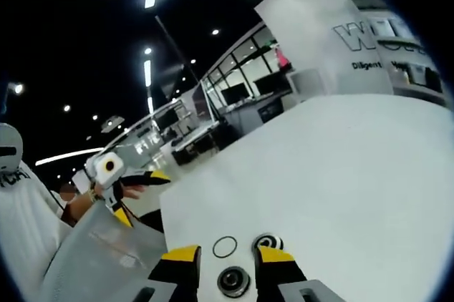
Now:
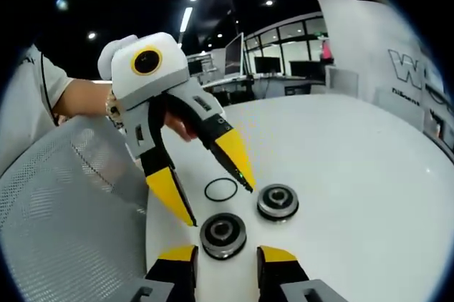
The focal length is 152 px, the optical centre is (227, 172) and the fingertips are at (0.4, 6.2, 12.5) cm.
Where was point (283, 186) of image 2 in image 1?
[269, 234]
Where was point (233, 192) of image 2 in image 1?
[233, 247]
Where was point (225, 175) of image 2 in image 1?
[224, 234]
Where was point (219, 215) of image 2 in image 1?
[227, 269]
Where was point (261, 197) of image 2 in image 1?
[253, 248]
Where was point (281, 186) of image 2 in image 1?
[267, 234]
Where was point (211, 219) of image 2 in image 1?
[222, 273]
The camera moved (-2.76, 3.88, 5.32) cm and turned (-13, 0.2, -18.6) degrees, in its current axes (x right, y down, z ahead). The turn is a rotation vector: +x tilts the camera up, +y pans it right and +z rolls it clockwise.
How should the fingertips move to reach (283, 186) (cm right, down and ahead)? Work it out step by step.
In image 1: (269, 234)
Lens distortion: small
Without the rotation = (269, 234) rotated by (13, -0.2, 18.6) degrees = (250, 206)
Parallax in x = 250 - 283 = -33 px
Pixels from centre = 250 - 227 = 23 px
Depth = (focal length * move right - pixels from centre * move ahead) / parallax = (152 * (-2.76) - 23 * 5.32) / (-33) = (-419.52 - 122.36) / (-33) = -541.88 / (-33) = 16.4 cm
Right of the camera ~ 6.4 cm
Down from the camera ~ 1.6 cm
From the fingertips = (right, down, depth) - fingertips = (6.4, 1.6, 16.4) - (0.4, 6.2, 12.5) = (6.0, -4.6, 3.9) cm
Between the fingers? no
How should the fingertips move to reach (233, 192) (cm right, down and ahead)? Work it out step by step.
In image 1: (233, 247)
Lens distortion: small
Without the rotation = (233, 247) rotated by (13, -0.2, 18.6) degrees = (215, 206)
Parallax in x = 215 - 233 = -18 px
Pixels from centre = 215 - 227 = -12 px
Depth = (focal length * move right - pixels from centre * move ahead) / parallax = (152 * (-2.76) - (-12) * 5.32) / (-18) = (-419.52 - (-63.84)) / (-18) = -355.68 / (-18) = 19.8 cm
Right of the camera = (x - centre x) * depth / focal length = (233 - 227) * 19.8 / 152 = 0.8 cm
Down from the camera = (y - centre y) * depth / focal length = (192 - 172) * 19.8 / 152 = 2.6 cm
From the fingertips = (right, down, depth) - fingertips = (0.8, 2.6, 19.8) - (0.4, 6.2, 12.5) = (0.4, -3.6, 7.3) cm
Between the fingers? no
